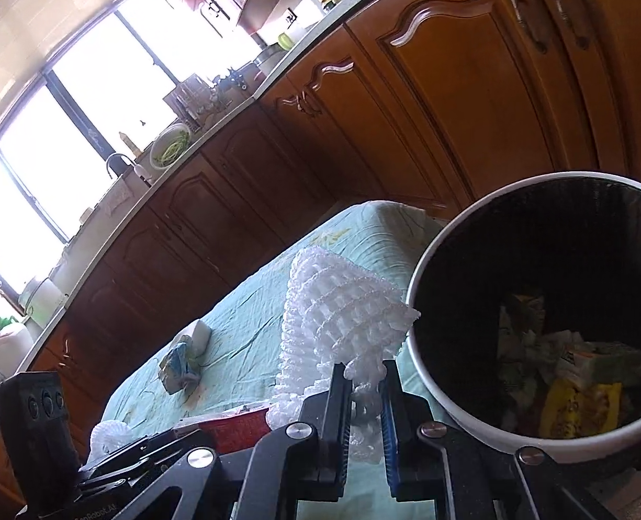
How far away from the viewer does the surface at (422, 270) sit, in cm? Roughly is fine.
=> 21 cm.
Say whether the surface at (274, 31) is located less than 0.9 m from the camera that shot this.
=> No.
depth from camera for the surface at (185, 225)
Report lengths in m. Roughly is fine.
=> 1.46 m.
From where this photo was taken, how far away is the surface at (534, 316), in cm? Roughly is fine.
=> 21 cm.
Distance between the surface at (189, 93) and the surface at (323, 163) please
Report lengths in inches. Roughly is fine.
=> 38 in.
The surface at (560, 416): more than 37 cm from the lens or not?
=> No.
